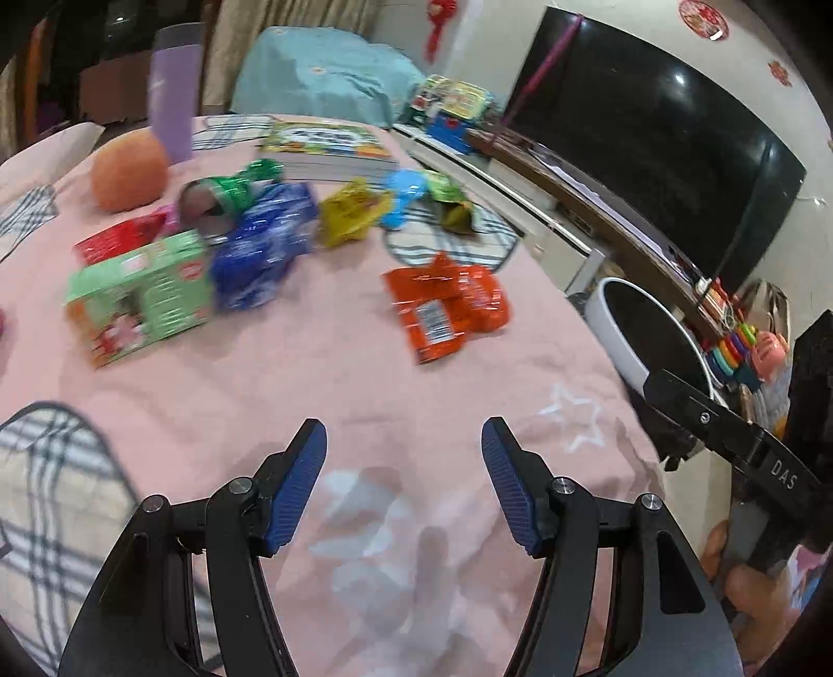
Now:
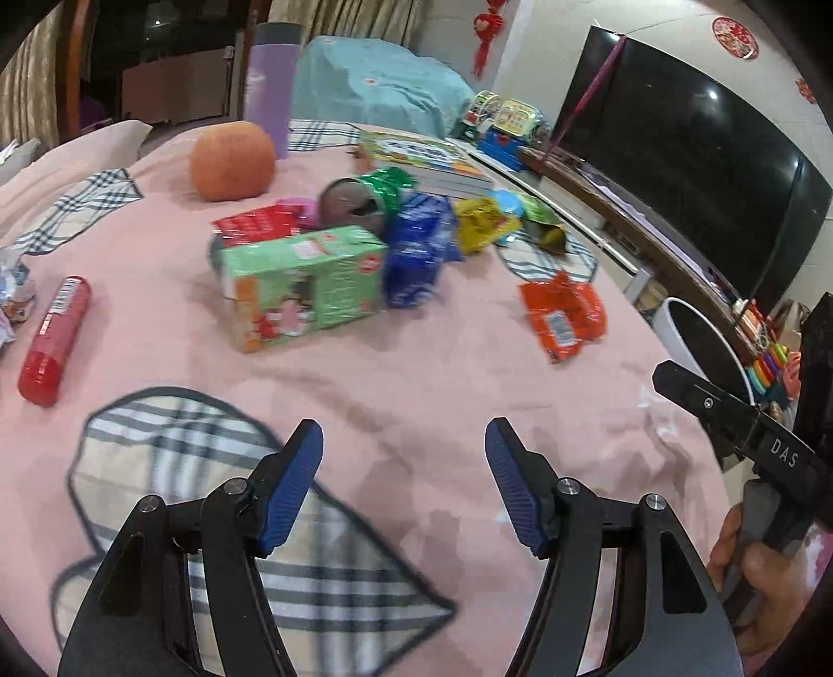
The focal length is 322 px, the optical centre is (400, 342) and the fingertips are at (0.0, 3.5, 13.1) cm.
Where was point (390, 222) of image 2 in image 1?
[239, 219]
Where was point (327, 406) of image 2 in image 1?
[154, 418]
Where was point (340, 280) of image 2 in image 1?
[166, 290]
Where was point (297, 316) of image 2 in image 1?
[132, 330]
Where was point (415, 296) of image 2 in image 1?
[254, 297]
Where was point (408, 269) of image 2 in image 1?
[229, 271]
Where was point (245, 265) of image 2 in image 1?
[77, 289]
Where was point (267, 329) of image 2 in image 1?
[107, 345]
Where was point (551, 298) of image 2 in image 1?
[425, 286]
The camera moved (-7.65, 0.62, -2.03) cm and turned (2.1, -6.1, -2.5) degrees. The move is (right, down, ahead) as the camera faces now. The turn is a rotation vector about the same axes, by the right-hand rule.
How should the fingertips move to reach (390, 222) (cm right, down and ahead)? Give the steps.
Same point in image 1: (239, 219)
Lens distortion: too large to triangulate
Estimated depth ≈ 21.5 cm
Right of the camera ≈ -0.7 cm
Down from the camera ≈ -8.4 cm
Offset = (right, down, depth) - fingertips = (-0.7, -8.4, 21.5) - (0.0, 3.5, 13.1) = (-0.7, -11.9, 8.4) cm
Is that point where the fingertips would close? no
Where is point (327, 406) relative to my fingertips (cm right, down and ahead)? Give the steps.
Same point in image 1: (154, 418)
Lens distortion: too large to triangulate
Estimated depth ≈ 15.3 cm
Right of the camera ≈ -3.6 cm
Down from the camera ≈ 3.2 cm
Offset = (right, down, depth) - fingertips = (-3.6, 3.2, 15.3) - (0.0, 3.5, 13.1) = (-3.6, -0.3, 2.2) cm
Is that point where the fingertips would close? no
